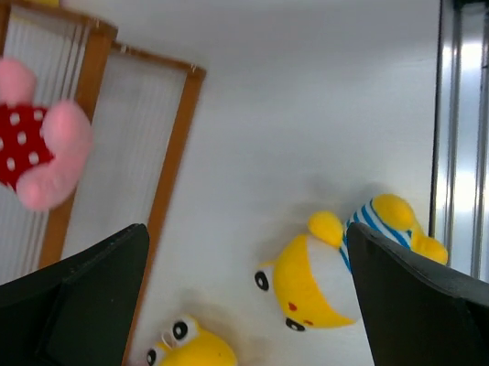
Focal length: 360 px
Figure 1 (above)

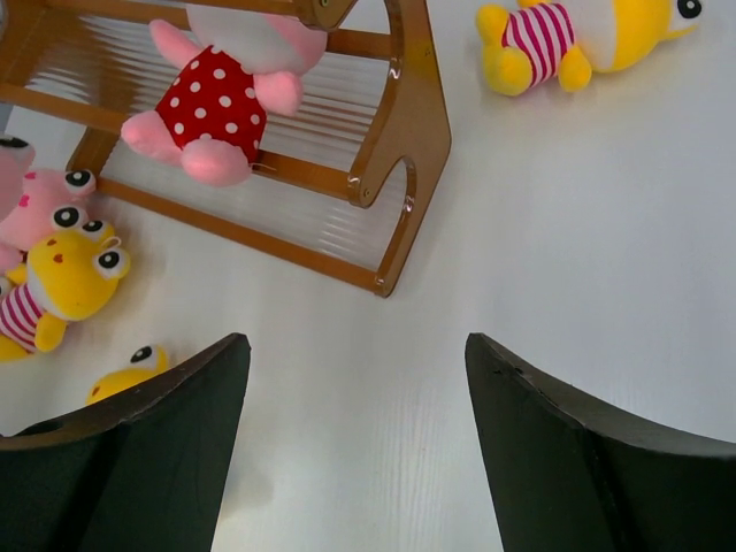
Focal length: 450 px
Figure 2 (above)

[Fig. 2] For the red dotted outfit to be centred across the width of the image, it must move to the right.
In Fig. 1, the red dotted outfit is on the left.
